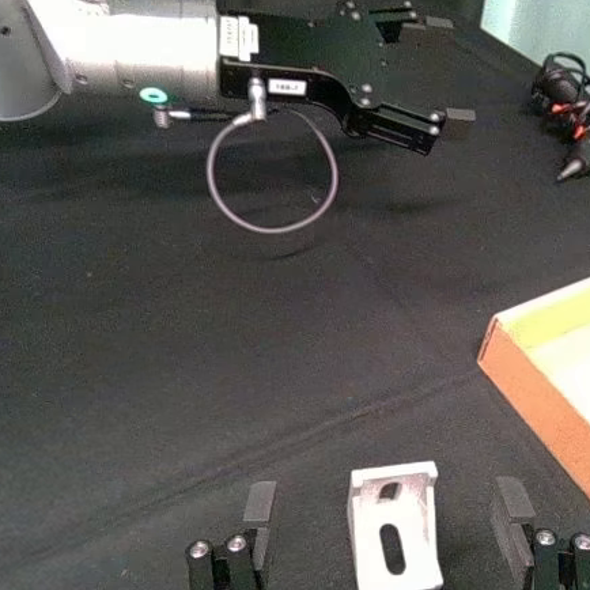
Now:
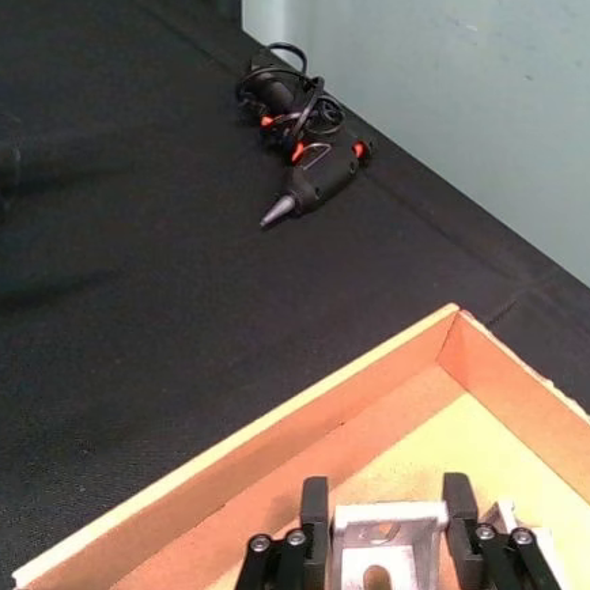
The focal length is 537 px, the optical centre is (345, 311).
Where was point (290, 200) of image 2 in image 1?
[579, 163]
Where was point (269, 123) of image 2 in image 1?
[559, 110]
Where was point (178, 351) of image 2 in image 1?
[517, 248]
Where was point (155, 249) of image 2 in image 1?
[486, 188]
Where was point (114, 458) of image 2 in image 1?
[493, 298]
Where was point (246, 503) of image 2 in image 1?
[580, 333]
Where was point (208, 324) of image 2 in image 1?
[532, 235]
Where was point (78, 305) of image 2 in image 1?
[448, 214]
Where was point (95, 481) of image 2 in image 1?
[485, 307]
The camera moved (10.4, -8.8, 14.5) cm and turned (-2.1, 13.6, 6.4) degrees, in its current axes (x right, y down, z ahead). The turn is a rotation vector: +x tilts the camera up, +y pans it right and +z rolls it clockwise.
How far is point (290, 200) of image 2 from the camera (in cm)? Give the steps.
In image 1: (579, 163)
Lens distortion: small
Corrected for the turn = (579, 163) rotated by (2.1, -13.6, -6.4) degrees = (424, 135)
Shift in x = 424 - 290 = 134 px
Pixels from centre = 424 - 345 = 79 px
Depth = (focal length × move right - pixels from centre × move ahead) / shift = (537 × 10.4 - 79 × 14.5) / 134 = (5584.8 - 1145.5) / 134 = 4439.3 / 134 = 33.1 cm
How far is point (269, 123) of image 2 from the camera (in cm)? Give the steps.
In image 1: (559, 110)
Lens distortion: small
Corrected for the turn = (559, 110) rotated by (2.1, -13.6, -6.4) degrees = (401, 85)
Shift in x = 401 - 269 = 132 px
Pixels from centre = 401 - 345 = 56 px
Depth = (focal length × move right - pixels from centre × move ahead) / shift = (537 × 10.4 - 56 × 14.5) / 132 = (5584.8 - 812) / 132 = 4772.8 / 132 = 36.2 cm
